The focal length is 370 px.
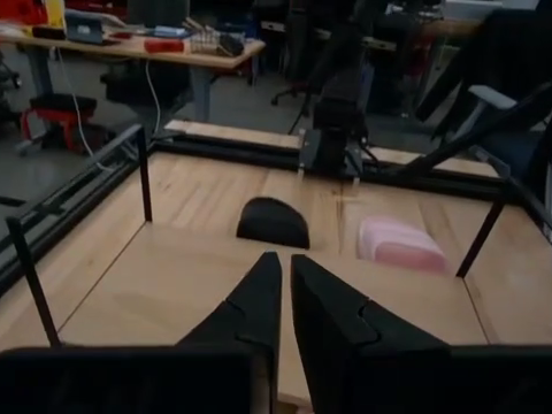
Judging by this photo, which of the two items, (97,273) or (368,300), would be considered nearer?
(368,300)

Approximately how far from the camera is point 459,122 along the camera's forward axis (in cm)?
198.4

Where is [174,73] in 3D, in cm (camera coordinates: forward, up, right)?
(253.8, 92.7, -70.7)

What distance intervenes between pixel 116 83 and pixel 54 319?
102.28 inches

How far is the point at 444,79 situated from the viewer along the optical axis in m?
2.073

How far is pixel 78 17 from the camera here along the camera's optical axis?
2000mm

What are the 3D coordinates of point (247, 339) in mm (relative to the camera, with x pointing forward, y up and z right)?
(60, -22, -5)

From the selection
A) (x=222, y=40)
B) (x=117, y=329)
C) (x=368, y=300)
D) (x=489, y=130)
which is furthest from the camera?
(x=222, y=40)

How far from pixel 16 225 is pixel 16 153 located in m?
2.950

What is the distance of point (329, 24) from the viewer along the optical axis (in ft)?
1.509

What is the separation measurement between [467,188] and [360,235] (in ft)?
1.011

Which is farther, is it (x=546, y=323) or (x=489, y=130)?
(x=489, y=130)

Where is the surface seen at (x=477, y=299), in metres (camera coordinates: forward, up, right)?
(0.512, -0.124, 0.269)

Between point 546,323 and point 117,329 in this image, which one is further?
point 546,323

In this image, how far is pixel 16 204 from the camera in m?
2.078

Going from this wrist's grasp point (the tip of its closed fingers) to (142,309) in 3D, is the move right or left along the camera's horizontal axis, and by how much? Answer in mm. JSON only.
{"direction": "left", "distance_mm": 138}

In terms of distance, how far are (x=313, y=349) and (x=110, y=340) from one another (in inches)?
12.23

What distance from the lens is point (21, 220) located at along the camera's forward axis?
0.853ft

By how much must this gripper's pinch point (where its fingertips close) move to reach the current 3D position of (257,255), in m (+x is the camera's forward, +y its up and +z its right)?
(0.347, -0.040, -0.027)

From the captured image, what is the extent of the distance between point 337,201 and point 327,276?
2.001ft

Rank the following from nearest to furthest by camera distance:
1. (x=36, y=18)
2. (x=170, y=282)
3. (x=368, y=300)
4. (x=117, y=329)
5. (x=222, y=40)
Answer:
(x=368, y=300) → (x=117, y=329) → (x=170, y=282) → (x=222, y=40) → (x=36, y=18)

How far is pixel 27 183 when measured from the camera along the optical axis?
7.474 ft

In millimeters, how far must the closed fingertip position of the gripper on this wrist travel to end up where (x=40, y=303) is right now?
281

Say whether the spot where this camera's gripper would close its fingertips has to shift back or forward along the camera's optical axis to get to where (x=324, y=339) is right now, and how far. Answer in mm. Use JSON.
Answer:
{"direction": "back", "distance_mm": 36}

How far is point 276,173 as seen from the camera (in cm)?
76.8

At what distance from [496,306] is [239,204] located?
1.335ft

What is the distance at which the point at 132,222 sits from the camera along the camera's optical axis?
22.62 inches
